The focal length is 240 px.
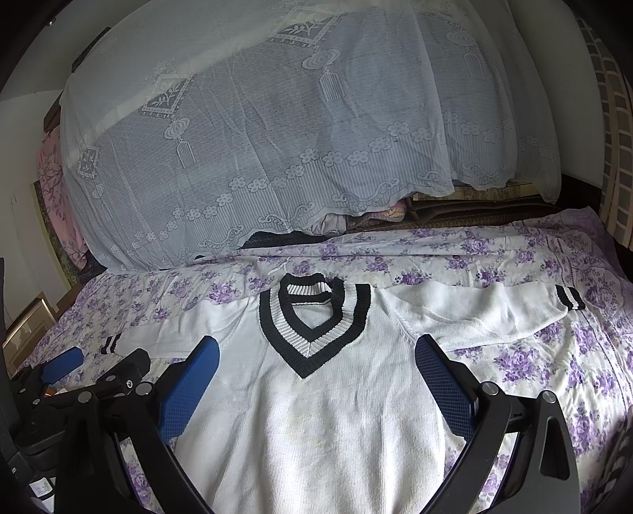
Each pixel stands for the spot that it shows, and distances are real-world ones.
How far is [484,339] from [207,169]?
0.76 meters

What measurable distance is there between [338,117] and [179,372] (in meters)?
0.59

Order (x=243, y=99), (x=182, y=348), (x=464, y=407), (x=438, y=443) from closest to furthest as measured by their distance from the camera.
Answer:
(x=464, y=407)
(x=438, y=443)
(x=182, y=348)
(x=243, y=99)

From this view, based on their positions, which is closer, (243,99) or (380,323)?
(380,323)

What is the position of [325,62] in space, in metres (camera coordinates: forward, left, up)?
(0.440, -0.017, 0.510)

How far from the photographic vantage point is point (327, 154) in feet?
1.81

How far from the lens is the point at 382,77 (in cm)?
42.5

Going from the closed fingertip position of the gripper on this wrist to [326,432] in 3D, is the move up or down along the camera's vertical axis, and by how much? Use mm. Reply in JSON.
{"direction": "down", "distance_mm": 146}

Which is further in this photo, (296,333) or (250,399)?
(296,333)

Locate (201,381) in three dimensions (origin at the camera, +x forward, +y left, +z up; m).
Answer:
(0.093, 0.053, -0.051)

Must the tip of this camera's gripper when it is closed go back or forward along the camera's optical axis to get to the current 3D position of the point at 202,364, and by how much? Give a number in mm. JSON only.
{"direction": "back", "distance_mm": 32}

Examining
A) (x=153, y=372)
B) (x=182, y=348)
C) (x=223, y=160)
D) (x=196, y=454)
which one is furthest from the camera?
(x=223, y=160)

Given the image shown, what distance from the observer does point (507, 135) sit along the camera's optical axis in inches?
16.88

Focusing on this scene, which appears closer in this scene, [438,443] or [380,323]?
[438,443]

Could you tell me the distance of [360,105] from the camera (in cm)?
47.2

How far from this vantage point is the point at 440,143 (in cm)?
45.4

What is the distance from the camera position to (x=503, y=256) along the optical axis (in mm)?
381

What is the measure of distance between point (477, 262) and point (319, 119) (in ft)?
1.57

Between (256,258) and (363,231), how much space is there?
11.45 inches

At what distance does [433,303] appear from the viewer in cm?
37.5

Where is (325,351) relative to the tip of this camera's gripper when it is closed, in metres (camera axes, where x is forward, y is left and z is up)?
(0.214, -0.008, -0.084)

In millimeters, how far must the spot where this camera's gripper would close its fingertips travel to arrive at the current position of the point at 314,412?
187

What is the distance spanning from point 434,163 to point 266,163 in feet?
1.40

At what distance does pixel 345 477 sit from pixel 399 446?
0.213ft

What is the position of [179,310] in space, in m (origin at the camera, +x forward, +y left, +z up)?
(0.497, 0.323, -0.096)

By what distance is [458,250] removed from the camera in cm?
41.3

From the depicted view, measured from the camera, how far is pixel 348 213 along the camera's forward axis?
2.029 feet
